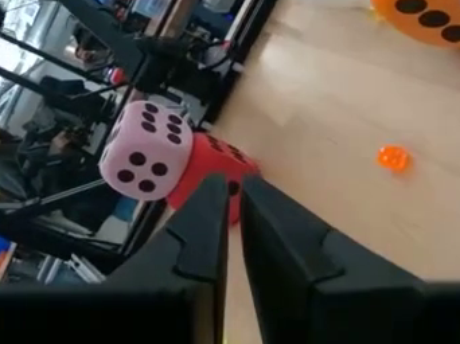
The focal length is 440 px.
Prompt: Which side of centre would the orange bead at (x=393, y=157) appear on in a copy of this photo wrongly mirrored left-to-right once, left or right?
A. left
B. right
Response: A

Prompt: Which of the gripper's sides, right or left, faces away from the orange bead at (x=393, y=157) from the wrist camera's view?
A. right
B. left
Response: B

